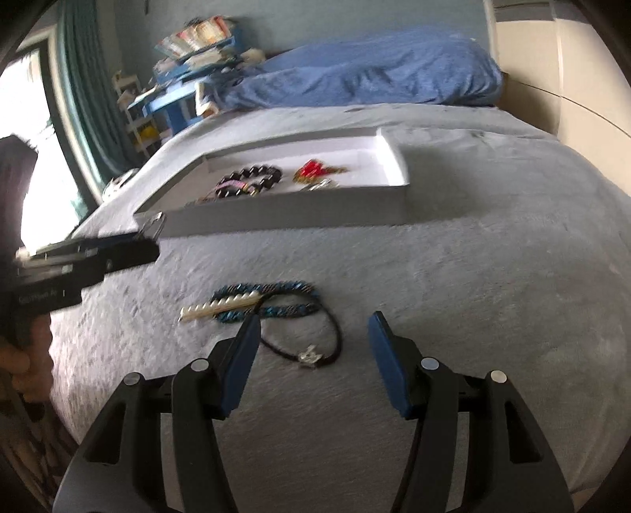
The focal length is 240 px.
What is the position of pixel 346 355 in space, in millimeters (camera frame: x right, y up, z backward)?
(18, -50, -117)

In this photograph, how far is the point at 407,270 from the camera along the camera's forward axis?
0.502ft

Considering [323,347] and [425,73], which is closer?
[323,347]

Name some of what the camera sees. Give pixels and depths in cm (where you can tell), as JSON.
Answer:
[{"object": "black cord bracelet", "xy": [311, 353]}, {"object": "pearl hair clip", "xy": [217, 308], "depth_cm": 14.7}, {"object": "blue beaded bracelet", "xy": [271, 287]}]

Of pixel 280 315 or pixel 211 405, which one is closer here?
pixel 211 405

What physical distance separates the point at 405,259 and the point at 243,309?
0.11 m

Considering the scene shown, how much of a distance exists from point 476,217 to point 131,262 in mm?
271

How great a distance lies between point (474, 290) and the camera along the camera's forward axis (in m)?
0.13

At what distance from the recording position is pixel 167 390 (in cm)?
6.5

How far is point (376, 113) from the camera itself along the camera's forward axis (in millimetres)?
547

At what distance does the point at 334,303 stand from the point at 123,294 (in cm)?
20.1

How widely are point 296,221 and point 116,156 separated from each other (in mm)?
2154

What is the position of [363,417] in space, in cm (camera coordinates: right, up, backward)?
(2.3, -7.2, -9.2)

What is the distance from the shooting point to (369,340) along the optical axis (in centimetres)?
11.6

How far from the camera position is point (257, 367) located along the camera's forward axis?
0.390 feet

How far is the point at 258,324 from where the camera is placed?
0.378 ft

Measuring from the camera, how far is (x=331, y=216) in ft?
0.64

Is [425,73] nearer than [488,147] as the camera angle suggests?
No
